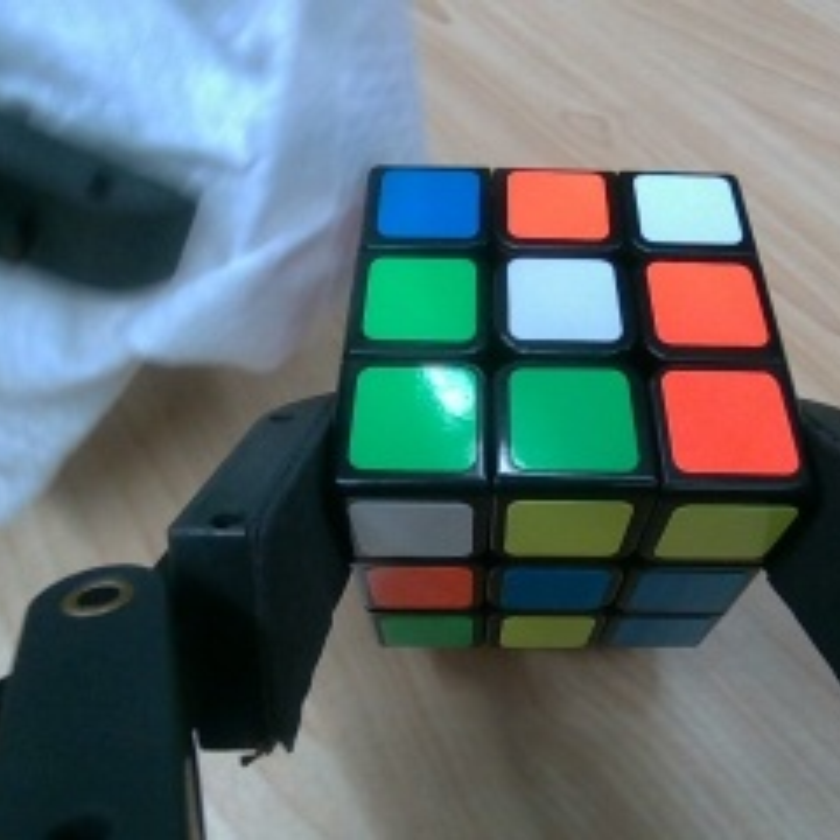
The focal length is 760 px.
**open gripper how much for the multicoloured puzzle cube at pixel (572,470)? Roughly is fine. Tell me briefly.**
To fit around the multicoloured puzzle cube at pixel (572,470), the fingers should spread 5 cm.

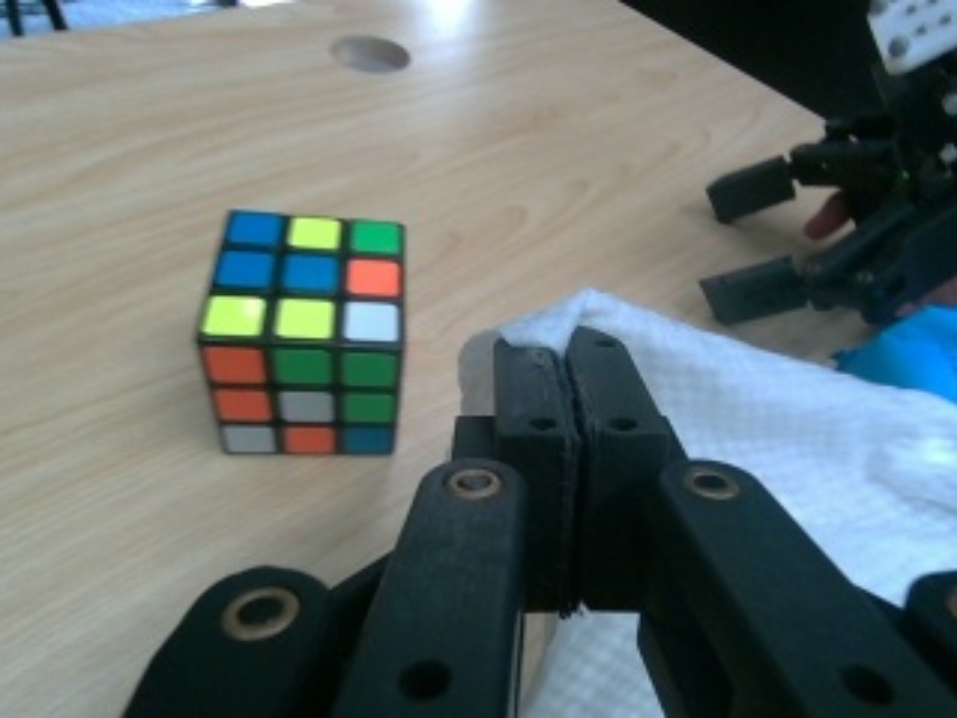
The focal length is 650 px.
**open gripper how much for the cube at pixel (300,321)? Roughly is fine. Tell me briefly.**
To fit around the cube at pixel (300,321), the fingers should spread 5 cm.

